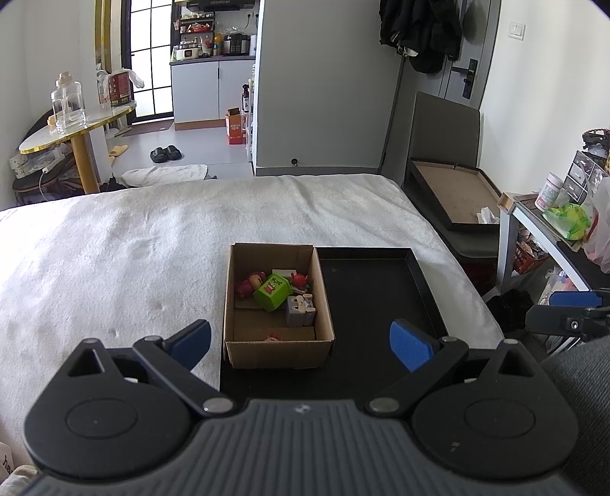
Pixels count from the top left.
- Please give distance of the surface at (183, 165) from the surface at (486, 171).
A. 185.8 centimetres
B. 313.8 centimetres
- A
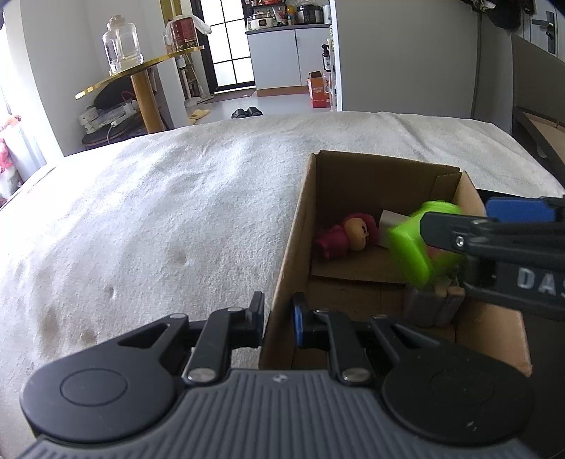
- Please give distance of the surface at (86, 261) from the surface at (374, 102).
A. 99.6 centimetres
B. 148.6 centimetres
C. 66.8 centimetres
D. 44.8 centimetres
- B
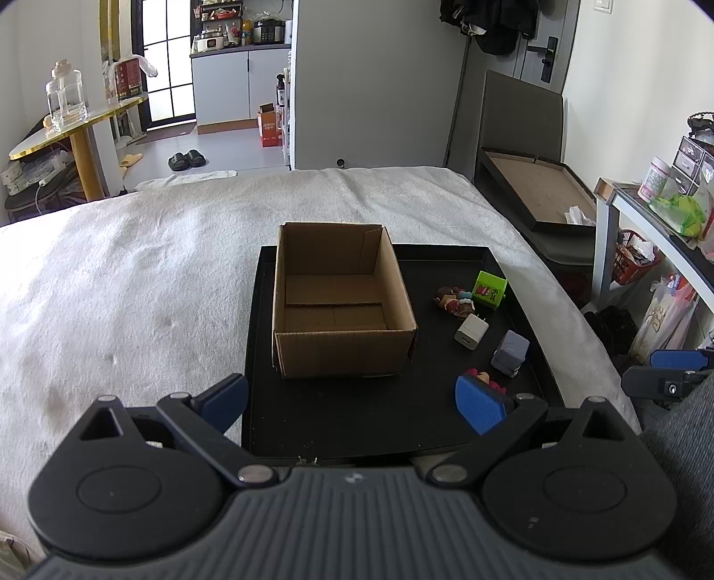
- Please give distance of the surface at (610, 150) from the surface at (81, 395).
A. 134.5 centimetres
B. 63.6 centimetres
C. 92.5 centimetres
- A
